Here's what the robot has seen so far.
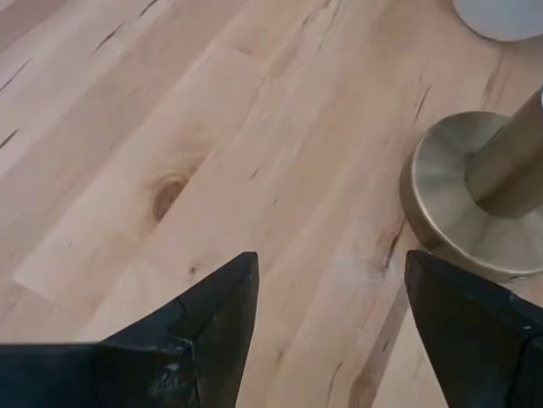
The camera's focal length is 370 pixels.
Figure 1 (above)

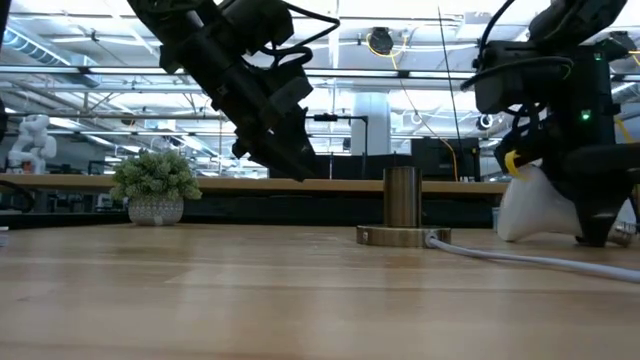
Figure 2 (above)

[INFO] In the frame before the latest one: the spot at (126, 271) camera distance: 185 millimetres
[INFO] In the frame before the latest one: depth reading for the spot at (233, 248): 190 millimetres
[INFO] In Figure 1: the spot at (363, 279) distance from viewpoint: 183 millimetres
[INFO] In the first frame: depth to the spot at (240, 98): 230 millimetres
